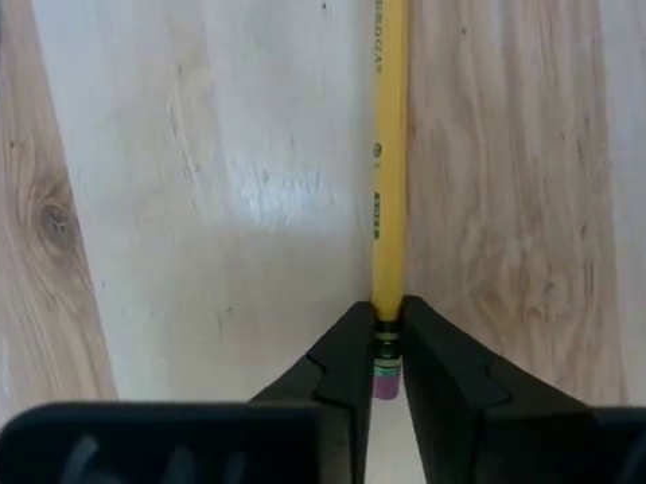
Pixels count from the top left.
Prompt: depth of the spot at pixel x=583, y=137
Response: 8.2 cm

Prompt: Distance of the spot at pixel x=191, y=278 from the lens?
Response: 10.4 cm

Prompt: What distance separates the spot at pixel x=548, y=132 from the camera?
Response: 8.3 cm

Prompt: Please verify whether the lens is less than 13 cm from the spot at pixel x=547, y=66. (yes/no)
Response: Yes

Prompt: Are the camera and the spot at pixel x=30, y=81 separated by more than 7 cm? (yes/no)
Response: Yes

